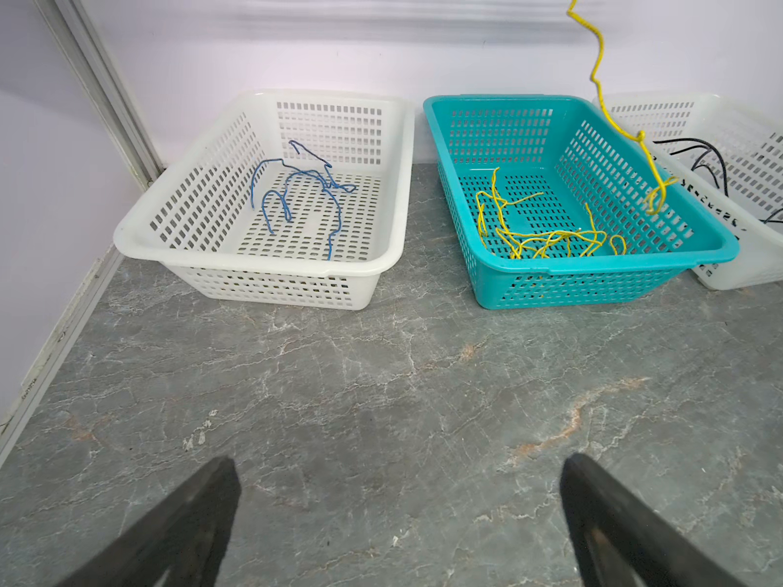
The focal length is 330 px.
Query: The white plastic basket at (193, 225) sits on which side of the fingers, left or right?
Result: left
Query: Along the approach vector, what's the offset from the TCP to the white plastic basket at (193, 225)?
Result: around 0.311 m
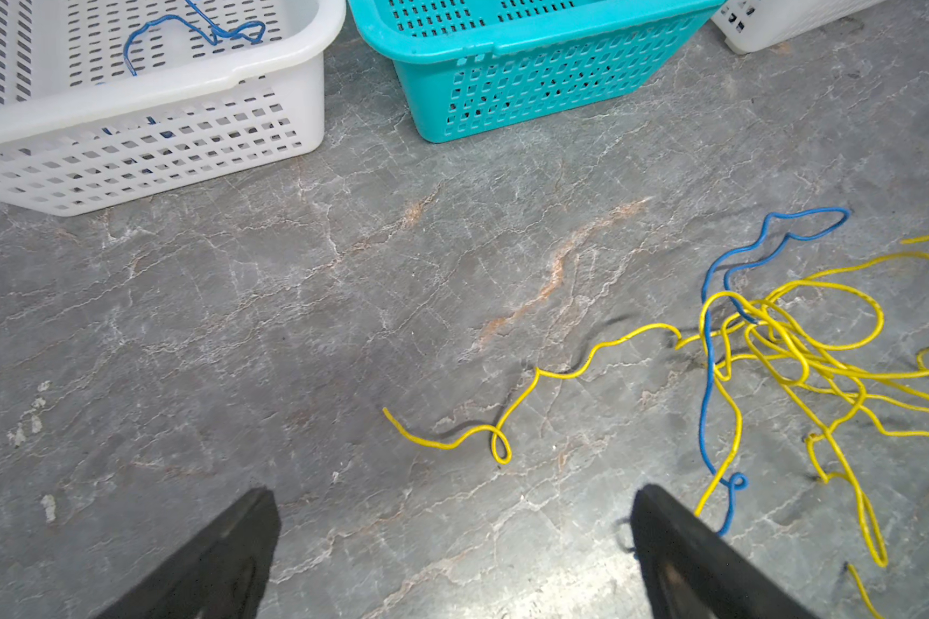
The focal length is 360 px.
Query: The white plastic basket at (34, 117) sits on which side of the fingers, left or right?
Result: left
Query: Along the approach vector, what's the offset from the TCP to the white plastic basket at (34, 117)?
Result: around 0.117 m
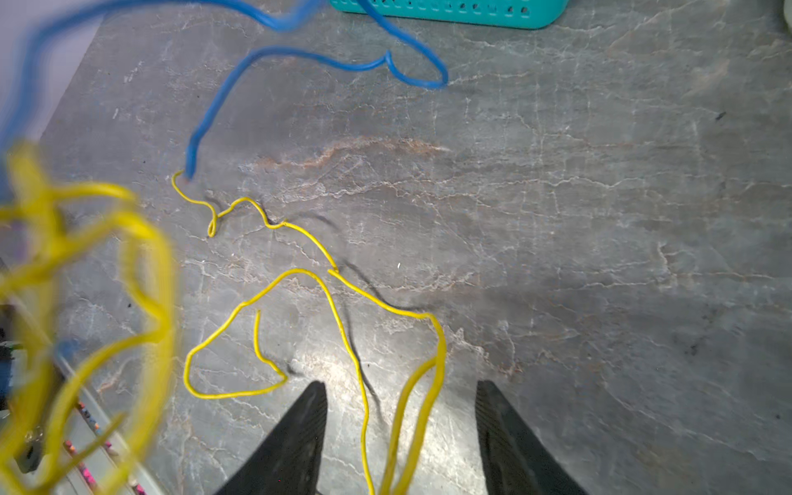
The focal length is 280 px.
Query: The teal basket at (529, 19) sits on which side of the fingers, left or right?
Result: right
Query: Along the approach vector, what's the offset from the TCP to the teal basket?
Result: around 0.154 m
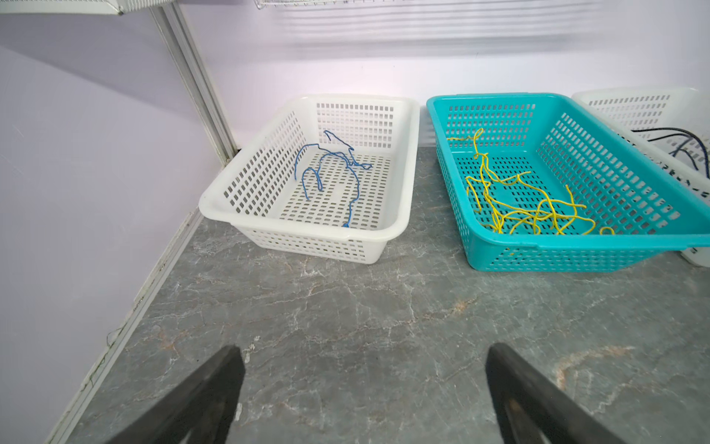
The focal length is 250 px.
Query: The white plastic basket at (255, 198) sits on which side of the fingers, left or right?
Result: left
Query: Along the approach vector, what's the offset from the TCP to the white plastic basket at (255, 198)?
Result: around 0.309 m
